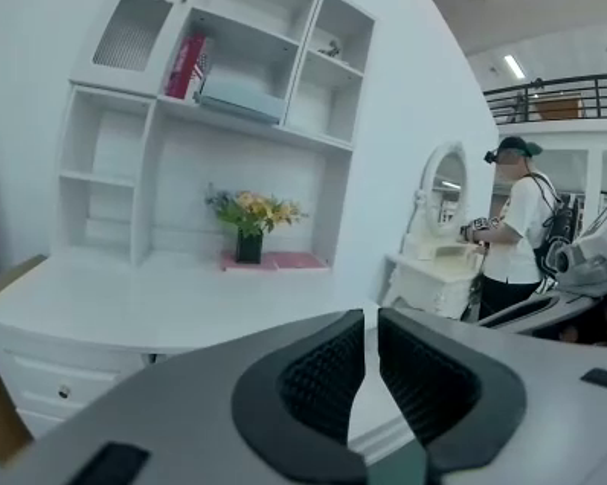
Q1. If I'm looking through this camera, how far away is the person near [517, 226]? Answer in m. Digits only.
A1. 0.834

Q2. If I'm looking through this camera, how far away is the point at [420, 235]? Answer in m. Digits only.
A2. 1.355

Q3. If I'm looking through this camera, how far away is the point at [293, 247]? Answer in m. Digits only.
A3. 1.101

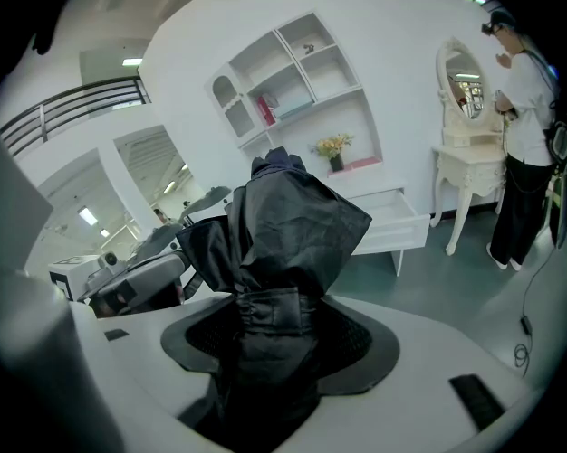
Q4. If I'm looking through this camera, how far away is the folded black umbrella near [288, 257]? Answer in m. Digits only.
A4. 0.086

Q5. If I'm looking through this camera, how far away is the point at [169, 177]? Answer in m. Digits only.
A5. 3.901

Q6. If I'm looking through this camera, how far away is the point at [279, 141]? Answer in m. Digits only.
A6. 1.015

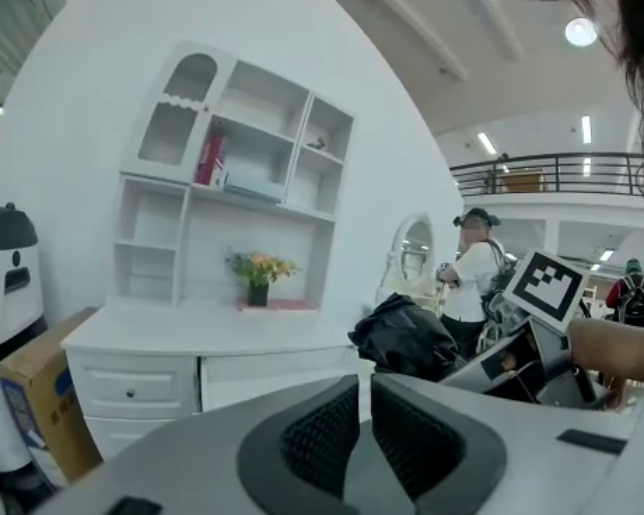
Q7. If I'm looking through this camera, how far away is the umbrella near [403, 336]? Answer in m. Digits only.
A7. 0.199

Q8. If I'm looking through this camera, how far away is the point at [410, 226]? Answer in m. Digits only.
A8. 1.672

Q9. If I'm looking through this camera, how far away is the point at [350, 226]? Answer in m. Digits only.
A9. 1.438

